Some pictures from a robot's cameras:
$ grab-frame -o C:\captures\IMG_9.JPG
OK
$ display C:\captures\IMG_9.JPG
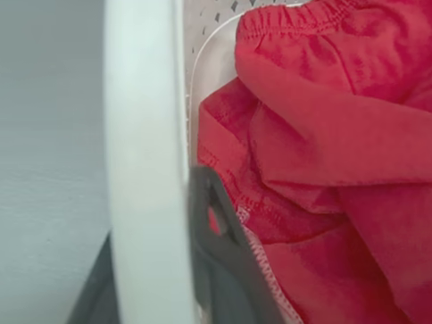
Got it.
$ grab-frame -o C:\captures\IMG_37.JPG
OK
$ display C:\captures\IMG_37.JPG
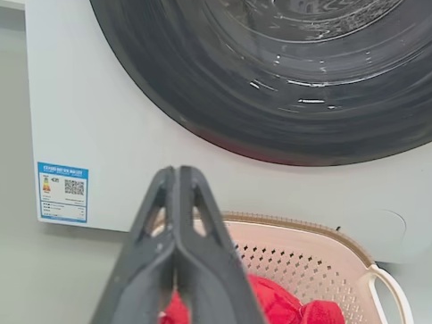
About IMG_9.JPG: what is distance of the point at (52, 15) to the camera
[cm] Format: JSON {"answer_cm": 22.3}
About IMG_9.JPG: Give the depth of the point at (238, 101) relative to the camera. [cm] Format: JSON {"answer_cm": 18.8}
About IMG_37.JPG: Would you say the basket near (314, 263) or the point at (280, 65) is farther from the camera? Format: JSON {"answer": "basket near (314, 263)"}
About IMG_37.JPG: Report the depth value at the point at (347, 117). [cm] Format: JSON {"answer_cm": 52.4}
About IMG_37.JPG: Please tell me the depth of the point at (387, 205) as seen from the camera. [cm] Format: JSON {"answer_cm": 64.4}
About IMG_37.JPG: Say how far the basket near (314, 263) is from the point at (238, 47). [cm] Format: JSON {"answer_cm": 30.0}
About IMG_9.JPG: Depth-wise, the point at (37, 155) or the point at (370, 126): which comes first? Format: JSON {"answer": "point at (370, 126)"}
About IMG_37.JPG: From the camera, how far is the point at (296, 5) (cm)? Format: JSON {"answer_cm": 49.1}
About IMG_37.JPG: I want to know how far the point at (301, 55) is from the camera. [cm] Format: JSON {"answer_cm": 50.5}
